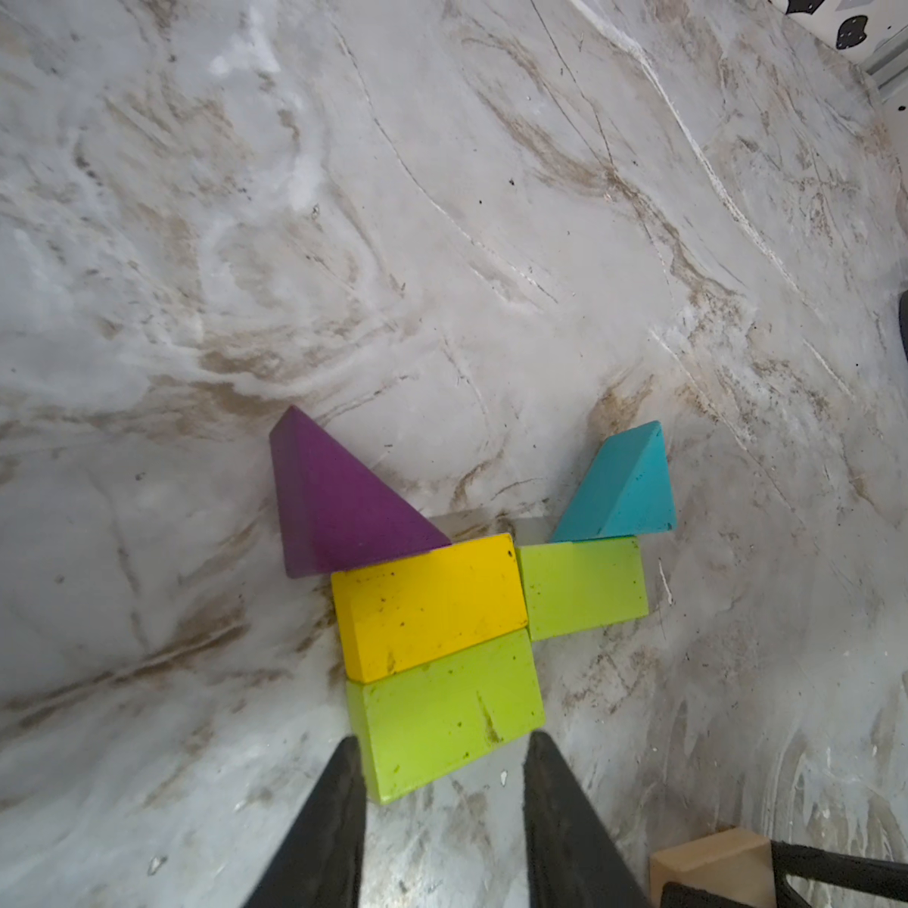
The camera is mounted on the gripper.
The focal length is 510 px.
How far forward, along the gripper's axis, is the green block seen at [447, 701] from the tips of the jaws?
4.4 centimetres ahead.

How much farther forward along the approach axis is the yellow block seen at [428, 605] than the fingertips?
5.8 centimetres from the fingertips.

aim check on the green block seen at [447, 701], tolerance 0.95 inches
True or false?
False

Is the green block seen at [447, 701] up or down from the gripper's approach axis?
It's down in the gripper's frame.

